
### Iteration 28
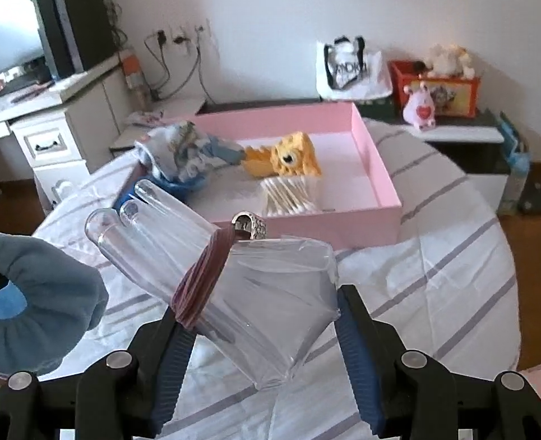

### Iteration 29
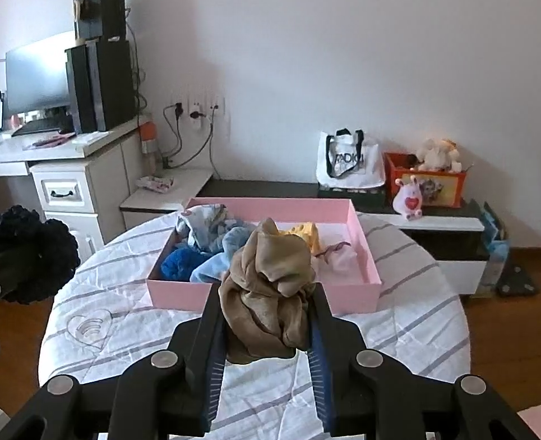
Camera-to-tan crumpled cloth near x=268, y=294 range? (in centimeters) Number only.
10.5
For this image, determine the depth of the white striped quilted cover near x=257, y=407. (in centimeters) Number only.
29.9
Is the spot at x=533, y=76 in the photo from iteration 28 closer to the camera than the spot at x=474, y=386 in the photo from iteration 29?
No.
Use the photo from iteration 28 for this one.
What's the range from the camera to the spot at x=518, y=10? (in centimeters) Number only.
99.4
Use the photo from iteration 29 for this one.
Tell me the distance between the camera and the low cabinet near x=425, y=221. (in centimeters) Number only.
126.3
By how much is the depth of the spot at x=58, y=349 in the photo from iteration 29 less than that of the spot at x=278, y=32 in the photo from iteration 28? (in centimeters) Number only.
89.5
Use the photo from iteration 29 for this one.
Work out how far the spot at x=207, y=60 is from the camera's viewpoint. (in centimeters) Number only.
139.5
